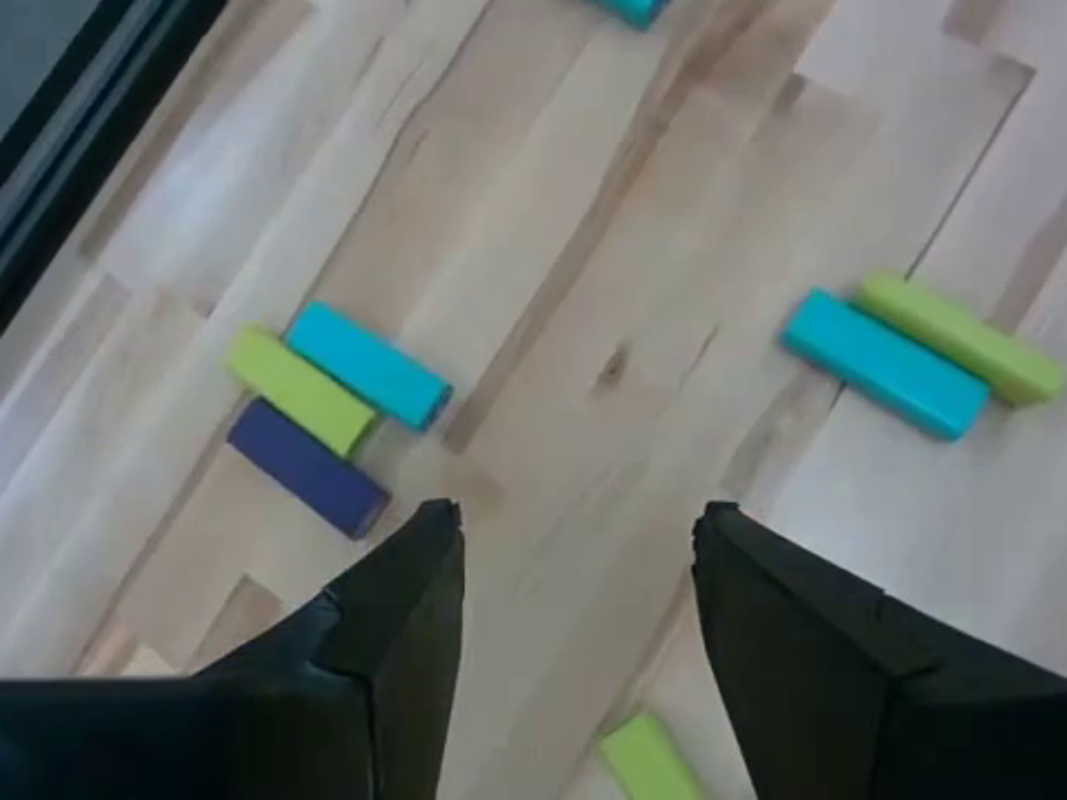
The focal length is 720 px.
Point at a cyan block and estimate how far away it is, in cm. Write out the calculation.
Pixel: (892, 367)
Opposite edges: (796, 313), (974, 418)
Size in the image = √((974 − 796)² + (418 − 313)²) = 207 px
Actual size ≈ 7.5 cm
Depth = focal length × actual size / size in the image = 720 × 7.5 / 207 = 26.1 cm
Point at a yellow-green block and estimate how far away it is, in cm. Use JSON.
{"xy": [1025, 376], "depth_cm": 25.8}
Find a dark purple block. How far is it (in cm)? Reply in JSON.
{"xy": [334, 487], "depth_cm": 30.7}
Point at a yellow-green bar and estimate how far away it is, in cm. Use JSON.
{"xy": [650, 752], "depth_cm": 27.3}
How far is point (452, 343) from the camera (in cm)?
32.4
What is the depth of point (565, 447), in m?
0.307
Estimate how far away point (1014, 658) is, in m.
0.061
